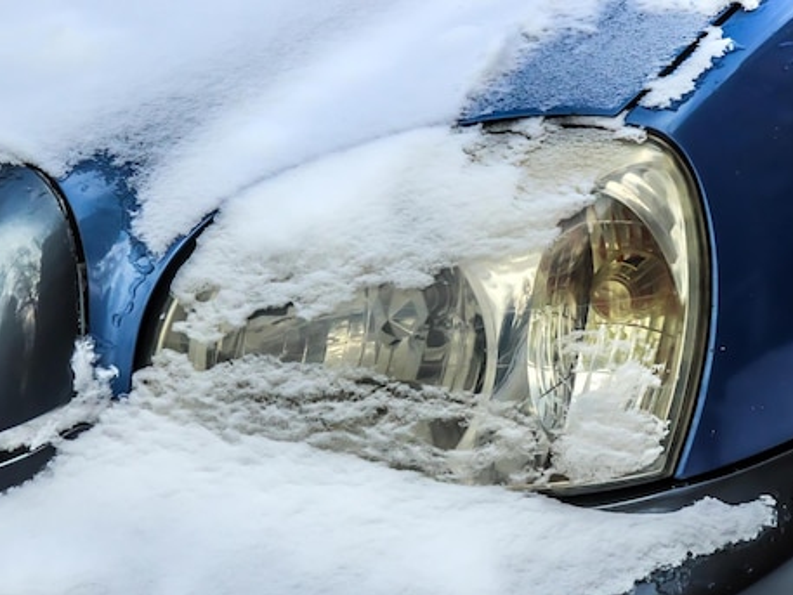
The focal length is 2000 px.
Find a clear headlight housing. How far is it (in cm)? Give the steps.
Location: (530, 337)
Opposite edges: (155, 347), (707, 300)
Size in pixels = sqrt((707 - 155)**2 + (347 - 300)**2) = 554 px
Physical size ~ 43.0 cm
Depth = focal length * physical size / size in pixels = 2000 * 43.0 / 554 = 155.2 cm
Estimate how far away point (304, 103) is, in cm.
167.6
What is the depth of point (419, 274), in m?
1.55
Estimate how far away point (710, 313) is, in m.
1.55
